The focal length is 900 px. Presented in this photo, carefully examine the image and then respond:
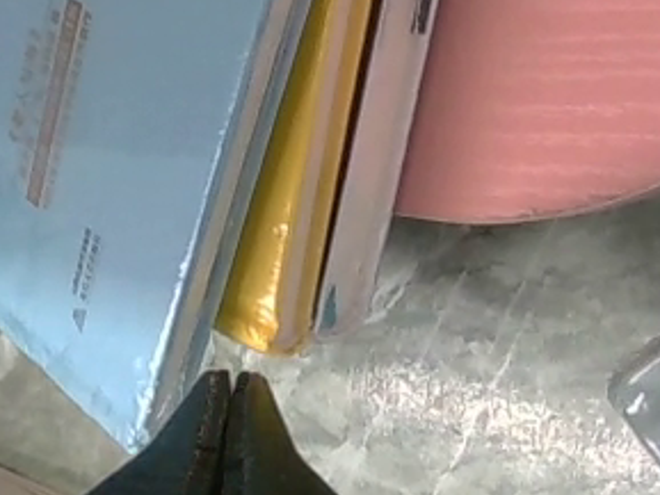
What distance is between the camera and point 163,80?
0.159m

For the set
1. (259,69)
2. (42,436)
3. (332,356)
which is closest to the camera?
(259,69)

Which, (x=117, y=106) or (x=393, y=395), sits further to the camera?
(x=393, y=395)

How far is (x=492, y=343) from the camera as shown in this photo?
0.703 ft

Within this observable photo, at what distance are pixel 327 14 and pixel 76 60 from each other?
2.06 inches

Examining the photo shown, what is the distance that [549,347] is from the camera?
0.675 feet

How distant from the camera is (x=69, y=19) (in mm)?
174

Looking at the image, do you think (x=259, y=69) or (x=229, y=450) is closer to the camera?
(x=229, y=450)

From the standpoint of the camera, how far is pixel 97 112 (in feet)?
0.563

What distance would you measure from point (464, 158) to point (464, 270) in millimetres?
42

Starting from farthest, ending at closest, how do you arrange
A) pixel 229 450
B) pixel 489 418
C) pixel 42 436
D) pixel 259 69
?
pixel 42 436 → pixel 489 418 → pixel 259 69 → pixel 229 450

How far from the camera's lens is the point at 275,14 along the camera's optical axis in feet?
0.477

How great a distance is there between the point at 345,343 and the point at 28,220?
92 mm

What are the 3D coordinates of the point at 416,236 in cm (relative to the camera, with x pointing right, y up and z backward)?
(2.1, 0.3, -22.5)

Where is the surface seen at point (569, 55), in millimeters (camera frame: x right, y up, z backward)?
(43, 35, -168)

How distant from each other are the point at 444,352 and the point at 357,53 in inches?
3.45

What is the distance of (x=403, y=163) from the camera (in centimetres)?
19.1

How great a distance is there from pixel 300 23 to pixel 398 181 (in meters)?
0.052

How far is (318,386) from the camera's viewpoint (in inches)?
9.78

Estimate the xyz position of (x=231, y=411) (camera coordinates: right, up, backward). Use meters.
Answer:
(-0.014, -0.022, -0.121)

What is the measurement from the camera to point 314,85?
0.516 ft

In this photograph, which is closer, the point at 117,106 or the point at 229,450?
the point at 229,450

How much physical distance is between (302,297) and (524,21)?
2.62 inches
